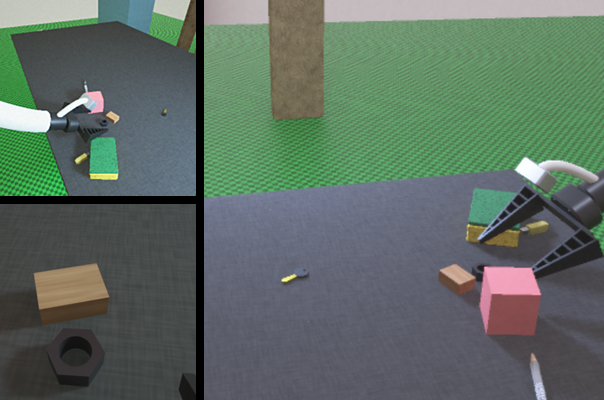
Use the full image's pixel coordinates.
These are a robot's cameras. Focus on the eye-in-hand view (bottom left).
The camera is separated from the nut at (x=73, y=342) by 13.5 centimeters.
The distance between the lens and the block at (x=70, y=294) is 14.3 centimeters.
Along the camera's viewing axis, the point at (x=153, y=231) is 21.0 centimeters out.
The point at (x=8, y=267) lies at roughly 17.7 centimeters from the camera.
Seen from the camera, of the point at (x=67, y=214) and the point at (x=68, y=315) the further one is the point at (x=67, y=214).
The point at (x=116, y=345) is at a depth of 14.3 centimeters.
